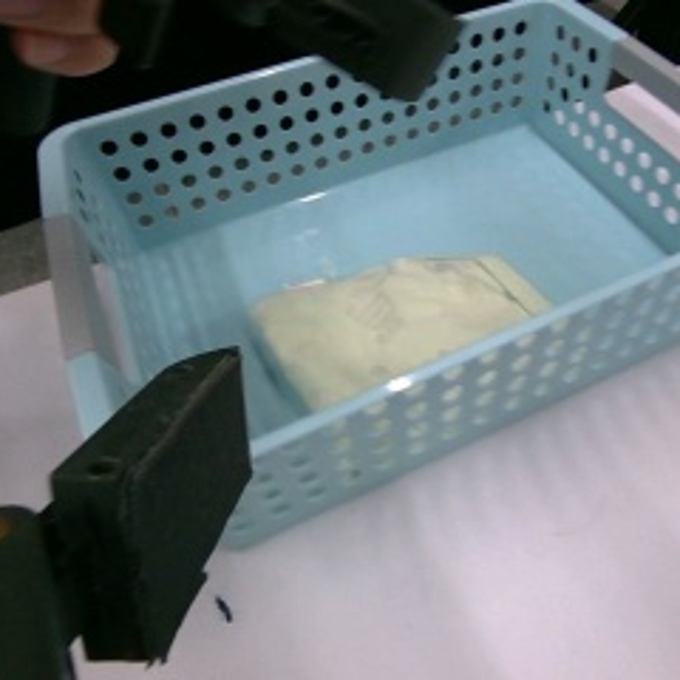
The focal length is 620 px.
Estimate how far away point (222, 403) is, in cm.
8.7
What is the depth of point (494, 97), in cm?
38.6
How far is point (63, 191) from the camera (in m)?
0.266
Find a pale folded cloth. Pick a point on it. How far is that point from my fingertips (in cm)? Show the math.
Where the fingertips would meet: pixel (472, 375), depth: about 11.2 cm
Pale folded cloth: pixel (392, 330), depth: about 28.8 cm
Forward = object depth - fingertip depth = 28.8 - 11.2 = 17.6 cm
Right of the fingertips: about -2.4 cm
Down from the fingertips: about -1.1 cm
Distance = sqrt(forward^2 + right^2 + down^2) = sqrt(17.6^2 + (-2.4)^2 + (-1.1)^2) = 17.8 cm
